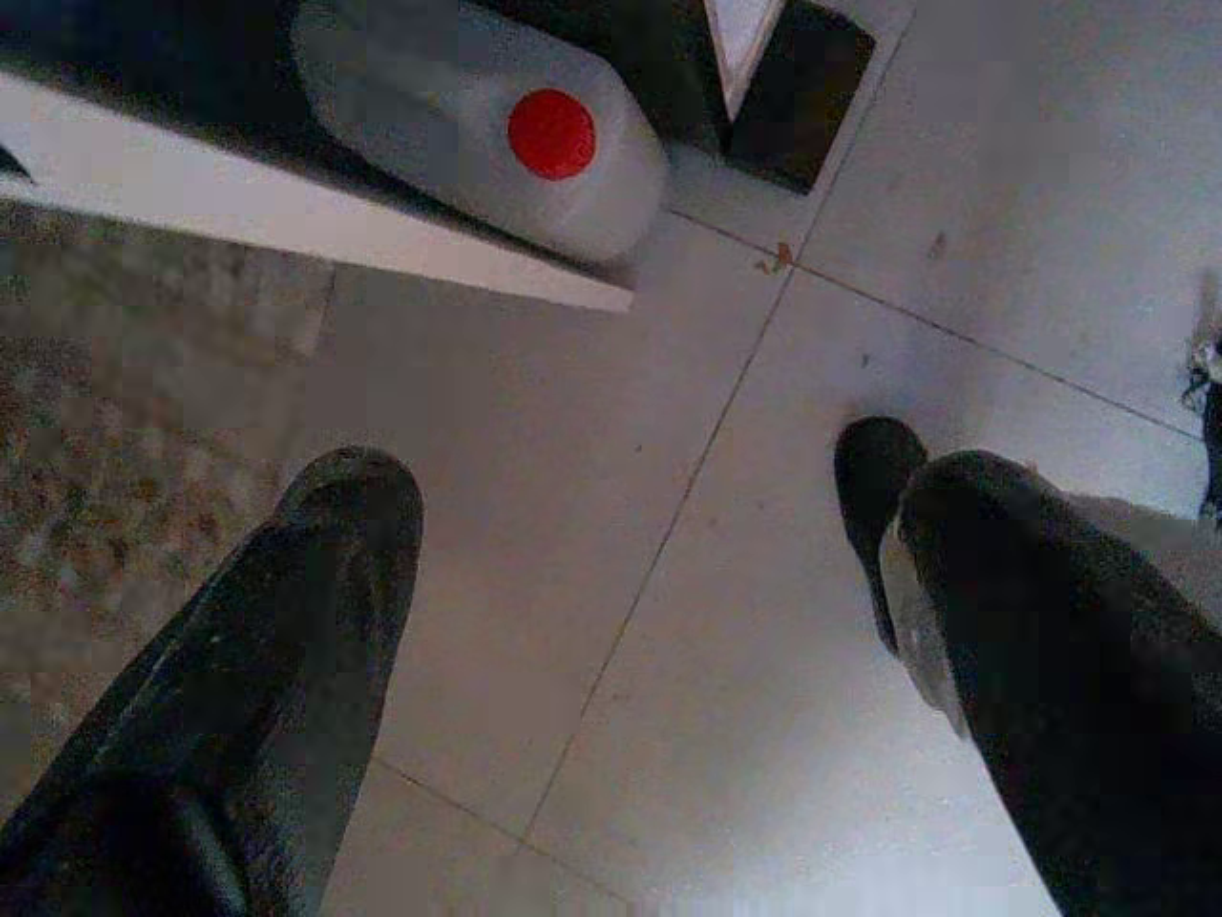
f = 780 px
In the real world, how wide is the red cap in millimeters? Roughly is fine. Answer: 42
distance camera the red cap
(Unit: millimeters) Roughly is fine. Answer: 375
